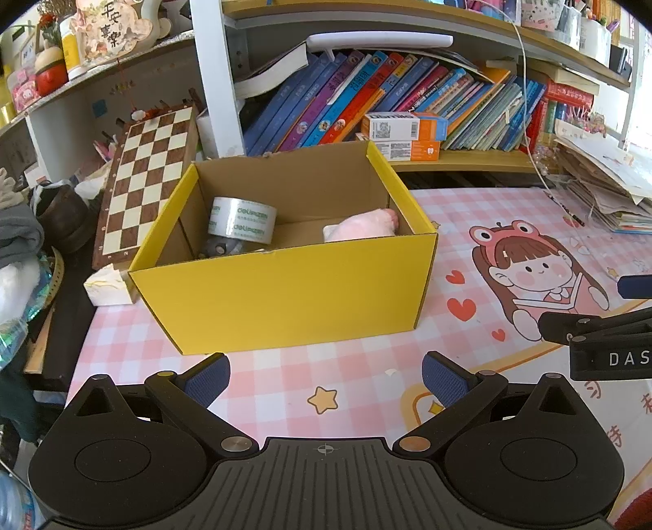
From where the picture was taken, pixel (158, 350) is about 28.7 cm away.
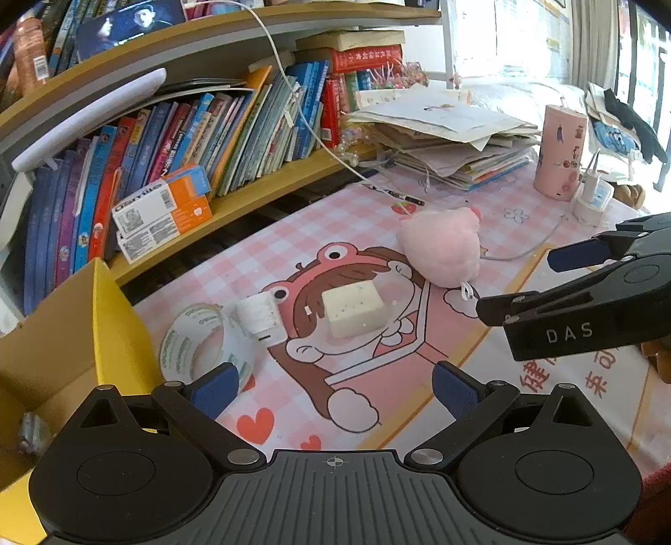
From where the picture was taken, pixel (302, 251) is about 40.6 cm away.
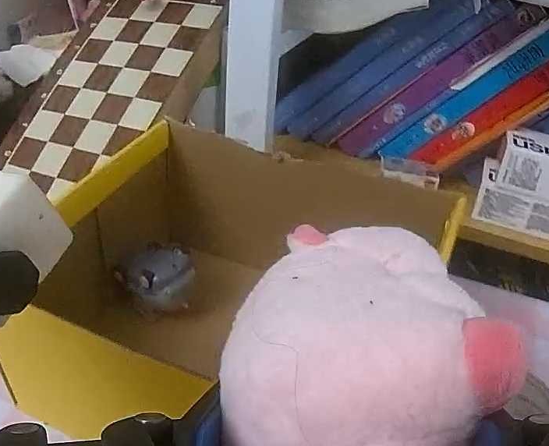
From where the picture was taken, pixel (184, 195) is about 47.7 cm away.
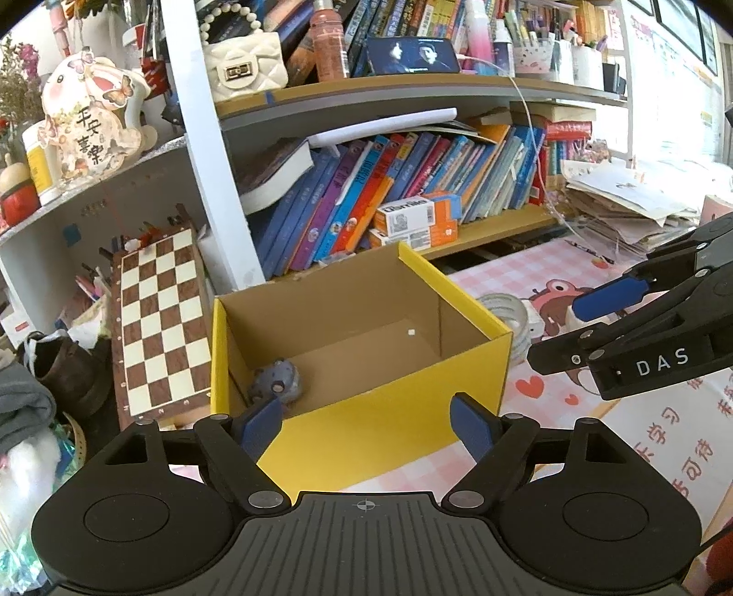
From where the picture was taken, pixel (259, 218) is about 50.2 cm away.
